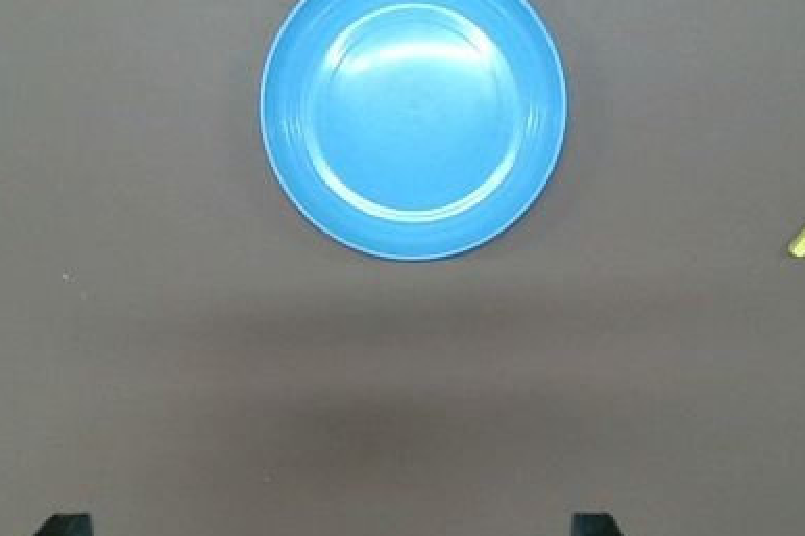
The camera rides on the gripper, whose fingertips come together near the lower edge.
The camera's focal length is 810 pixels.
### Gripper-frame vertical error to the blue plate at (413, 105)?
Move 109 millimetres up.

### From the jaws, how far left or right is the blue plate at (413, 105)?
Maybe 28 millimetres right.

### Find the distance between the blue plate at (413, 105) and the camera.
537 millimetres.

